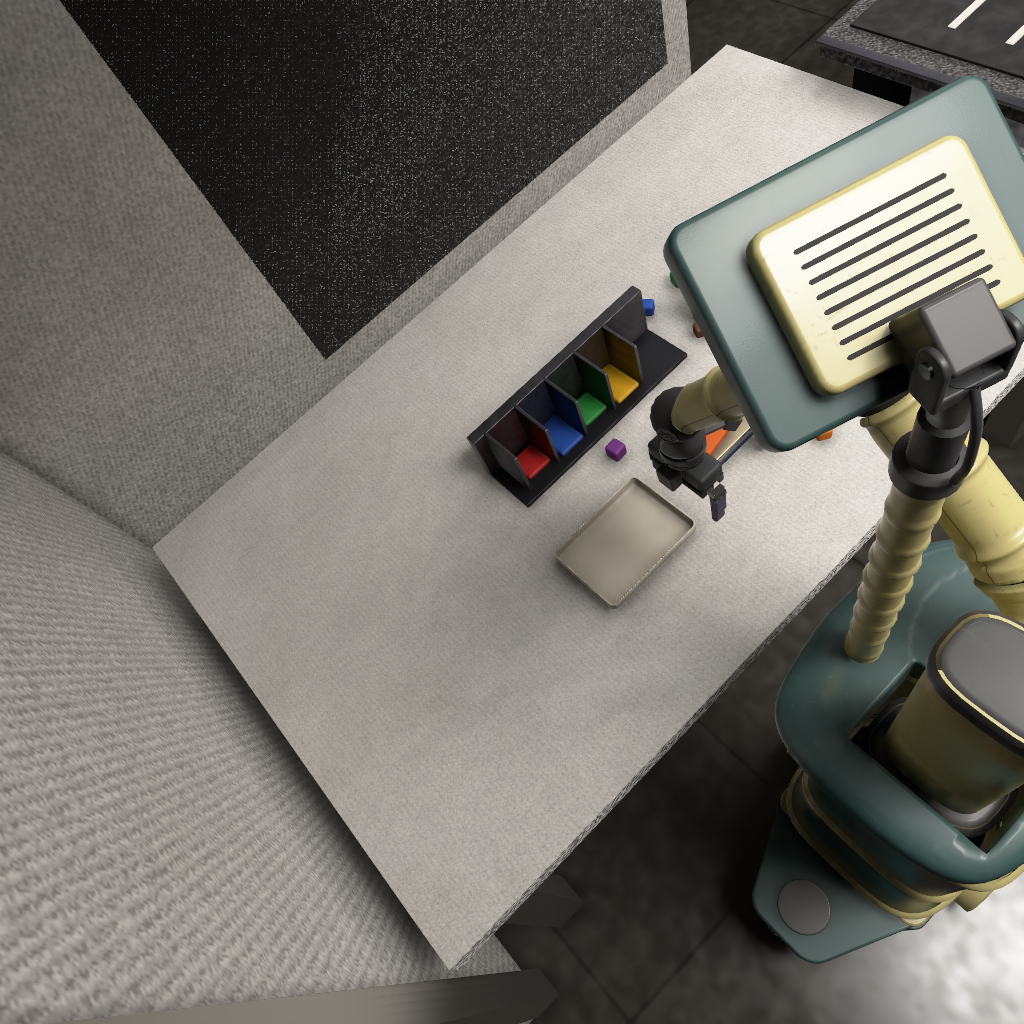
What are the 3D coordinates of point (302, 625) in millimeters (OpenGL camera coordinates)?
(-417, -226, -1587)

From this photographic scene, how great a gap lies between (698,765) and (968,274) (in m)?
1.633

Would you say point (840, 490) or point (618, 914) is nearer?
point (840, 490)

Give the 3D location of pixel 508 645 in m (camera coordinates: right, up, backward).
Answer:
(-0.006, -0.243, -1.452)

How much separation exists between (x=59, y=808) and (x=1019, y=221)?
1.044 m

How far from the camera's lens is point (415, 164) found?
195.6 centimetres

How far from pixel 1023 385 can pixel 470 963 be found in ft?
6.009

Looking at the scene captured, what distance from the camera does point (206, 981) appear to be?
83.3 centimetres

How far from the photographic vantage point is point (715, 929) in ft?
5.937

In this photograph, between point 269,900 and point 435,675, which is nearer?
point 269,900

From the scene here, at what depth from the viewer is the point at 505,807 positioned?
132.0 cm

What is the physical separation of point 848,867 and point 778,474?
76.0 cm

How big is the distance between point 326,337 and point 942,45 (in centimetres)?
155.7

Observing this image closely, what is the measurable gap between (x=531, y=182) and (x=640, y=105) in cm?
43.6

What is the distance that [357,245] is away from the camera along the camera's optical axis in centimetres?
198.2

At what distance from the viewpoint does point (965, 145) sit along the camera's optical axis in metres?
0.563

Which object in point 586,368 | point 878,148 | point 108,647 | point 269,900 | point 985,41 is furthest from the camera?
point 985,41

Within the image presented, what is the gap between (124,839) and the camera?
91.5 cm

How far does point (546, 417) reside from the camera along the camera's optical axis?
1.630 meters

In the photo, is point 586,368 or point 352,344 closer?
point 586,368

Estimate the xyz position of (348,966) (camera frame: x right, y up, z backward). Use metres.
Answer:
(-0.233, -0.647, -1.135)

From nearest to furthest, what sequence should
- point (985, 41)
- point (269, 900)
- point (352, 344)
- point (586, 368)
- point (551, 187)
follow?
1. point (269, 900)
2. point (586, 368)
3. point (985, 41)
4. point (352, 344)
5. point (551, 187)

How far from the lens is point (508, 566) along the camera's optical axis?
1.527m
